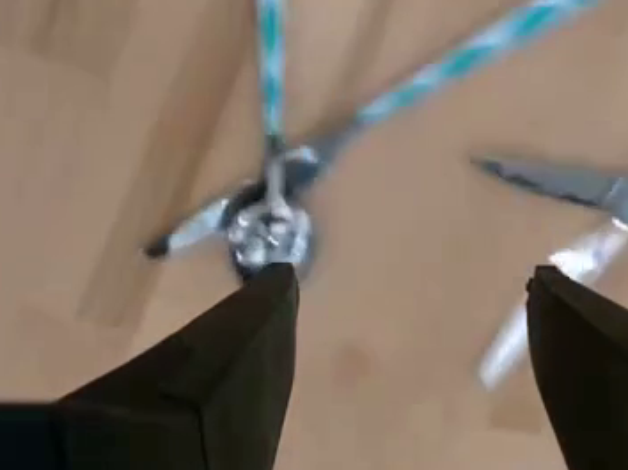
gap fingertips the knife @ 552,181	194 mm
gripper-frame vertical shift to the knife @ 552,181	down by 41 mm
